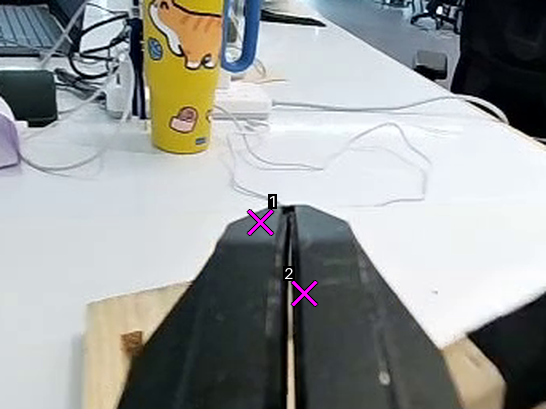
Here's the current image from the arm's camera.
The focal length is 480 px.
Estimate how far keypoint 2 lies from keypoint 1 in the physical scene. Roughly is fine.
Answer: Around 1 inch
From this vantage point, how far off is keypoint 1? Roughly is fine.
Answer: Around 4 inches
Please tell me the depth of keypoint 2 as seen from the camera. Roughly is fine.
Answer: Around 3 inches
